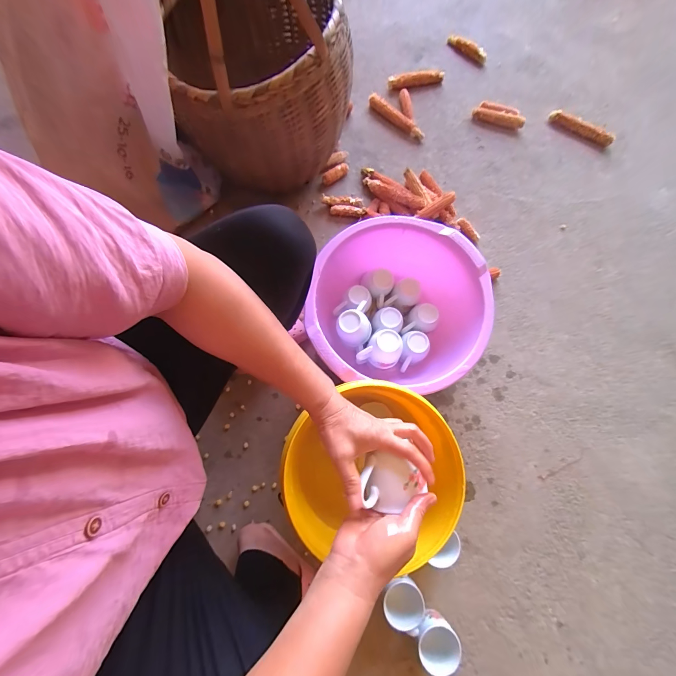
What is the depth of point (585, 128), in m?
0.892
